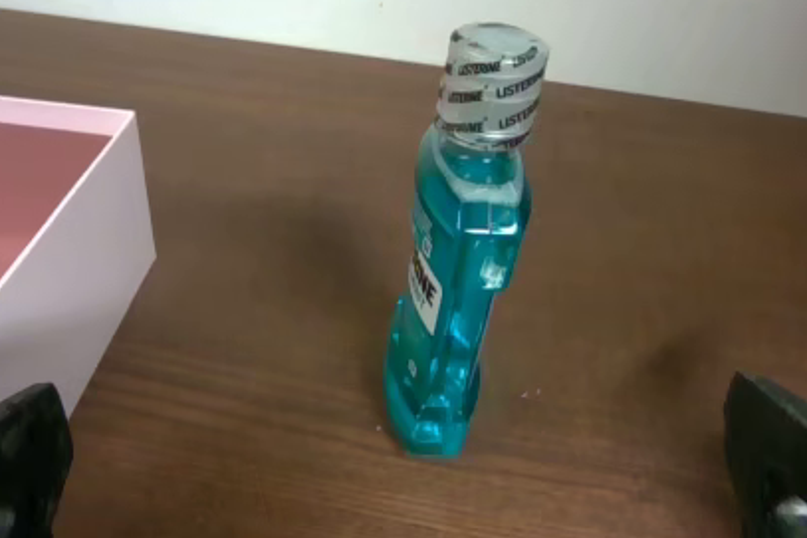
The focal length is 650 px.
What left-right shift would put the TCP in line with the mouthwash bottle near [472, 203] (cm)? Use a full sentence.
The off-center distance of the mouthwash bottle near [472, 203] from the gripper centerline is 3.0 centimetres to the right.
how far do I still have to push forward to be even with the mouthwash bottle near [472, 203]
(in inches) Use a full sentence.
The along-axis distance from the fingertips to the mouthwash bottle near [472, 203] works out to 4.4 inches.
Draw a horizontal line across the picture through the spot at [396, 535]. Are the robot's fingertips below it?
No.
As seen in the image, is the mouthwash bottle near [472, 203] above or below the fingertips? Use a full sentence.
The mouthwash bottle near [472, 203] appears above the fingertips in the image.
